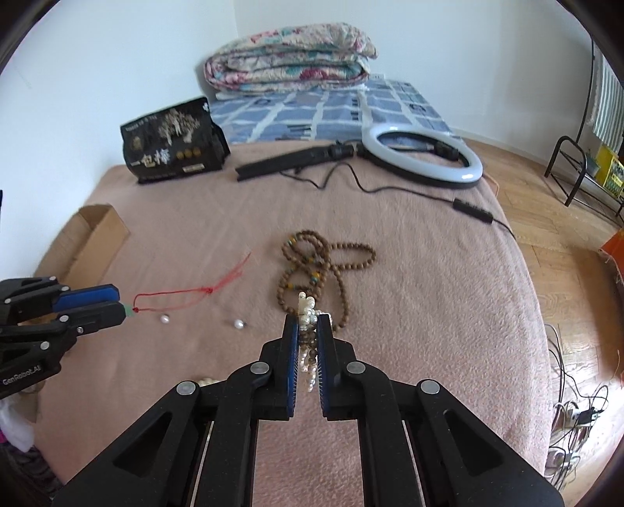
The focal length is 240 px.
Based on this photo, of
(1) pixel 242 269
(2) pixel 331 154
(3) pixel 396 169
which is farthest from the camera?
(2) pixel 331 154

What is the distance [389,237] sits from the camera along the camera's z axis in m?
0.28

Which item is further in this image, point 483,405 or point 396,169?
point 396,169

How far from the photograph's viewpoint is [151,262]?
28.8cm

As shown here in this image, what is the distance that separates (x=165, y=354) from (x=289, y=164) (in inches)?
13.22

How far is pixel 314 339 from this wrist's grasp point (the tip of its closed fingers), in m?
0.01

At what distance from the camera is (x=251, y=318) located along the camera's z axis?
22.8 centimetres

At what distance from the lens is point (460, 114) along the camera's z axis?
1.08 m

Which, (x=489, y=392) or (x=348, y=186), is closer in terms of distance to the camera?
(x=489, y=392)

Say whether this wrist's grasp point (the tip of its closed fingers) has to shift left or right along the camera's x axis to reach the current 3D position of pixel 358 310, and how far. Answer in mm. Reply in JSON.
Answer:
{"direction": "right", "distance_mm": 48}

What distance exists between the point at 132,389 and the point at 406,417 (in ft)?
0.86

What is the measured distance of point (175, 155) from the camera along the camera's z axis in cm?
38.7

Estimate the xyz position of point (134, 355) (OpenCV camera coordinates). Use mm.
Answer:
(-195, 108, 203)

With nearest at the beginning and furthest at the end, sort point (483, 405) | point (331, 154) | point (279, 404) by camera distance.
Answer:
point (279, 404) → point (483, 405) → point (331, 154)

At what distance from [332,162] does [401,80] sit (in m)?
1.20

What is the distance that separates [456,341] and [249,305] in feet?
0.69

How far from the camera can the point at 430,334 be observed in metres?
0.20

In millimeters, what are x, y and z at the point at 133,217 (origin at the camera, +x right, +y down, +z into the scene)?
(-330, -80, 364)

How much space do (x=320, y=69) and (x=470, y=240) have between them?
921 millimetres

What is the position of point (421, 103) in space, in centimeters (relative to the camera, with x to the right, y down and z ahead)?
(44.8, -61.1, 71.6)

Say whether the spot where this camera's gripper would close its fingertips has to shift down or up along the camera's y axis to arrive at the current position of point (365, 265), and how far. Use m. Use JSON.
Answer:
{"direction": "up", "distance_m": 0.030}

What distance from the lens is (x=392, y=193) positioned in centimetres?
33.2

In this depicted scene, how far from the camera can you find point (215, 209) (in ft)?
1.13

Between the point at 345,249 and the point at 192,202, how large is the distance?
268mm

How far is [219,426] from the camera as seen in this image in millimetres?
50

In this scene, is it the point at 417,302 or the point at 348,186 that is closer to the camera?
the point at 417,302

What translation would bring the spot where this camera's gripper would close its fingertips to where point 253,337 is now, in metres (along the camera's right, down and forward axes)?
(-0.052, 0.037, 0.086)
